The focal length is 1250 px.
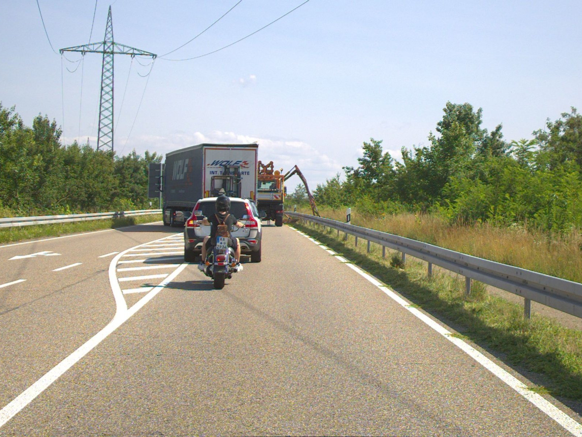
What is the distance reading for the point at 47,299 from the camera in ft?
59.3

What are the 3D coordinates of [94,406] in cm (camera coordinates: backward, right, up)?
(-906, -142, -135)

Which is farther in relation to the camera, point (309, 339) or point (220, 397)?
point (309, 339)

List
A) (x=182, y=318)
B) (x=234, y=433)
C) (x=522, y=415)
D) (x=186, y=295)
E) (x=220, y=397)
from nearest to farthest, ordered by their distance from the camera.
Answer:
(x=234, y=433)
(x=522, y=415)
(x=220, y=397)
(x=182, y=318)
(x=186, y=295)

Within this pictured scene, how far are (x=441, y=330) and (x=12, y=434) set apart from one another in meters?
7.49

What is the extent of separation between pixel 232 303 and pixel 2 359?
684 cm

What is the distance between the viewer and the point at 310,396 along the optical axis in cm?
954

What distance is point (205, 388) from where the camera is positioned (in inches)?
389

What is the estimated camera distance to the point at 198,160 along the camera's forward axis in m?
61.8

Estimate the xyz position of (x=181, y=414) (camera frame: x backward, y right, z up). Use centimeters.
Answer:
(-871, -76, -136)

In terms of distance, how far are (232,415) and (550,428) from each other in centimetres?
218

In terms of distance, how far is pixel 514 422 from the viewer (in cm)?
855

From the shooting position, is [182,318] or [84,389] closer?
[84,389]

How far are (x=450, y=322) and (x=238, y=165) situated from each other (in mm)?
41602

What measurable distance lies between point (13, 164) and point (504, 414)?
55.1 metres

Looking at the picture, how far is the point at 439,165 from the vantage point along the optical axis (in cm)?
7294

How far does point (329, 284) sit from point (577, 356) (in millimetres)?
10753

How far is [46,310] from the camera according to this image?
16.6 m

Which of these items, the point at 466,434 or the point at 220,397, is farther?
the point at 220,397

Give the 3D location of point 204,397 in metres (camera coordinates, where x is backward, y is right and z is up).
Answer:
(-9.46, -0.66, -1.35)

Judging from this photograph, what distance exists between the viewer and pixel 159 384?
33.5 feet

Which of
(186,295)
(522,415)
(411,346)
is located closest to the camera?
(522,415)

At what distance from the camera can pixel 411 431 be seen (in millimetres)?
8164
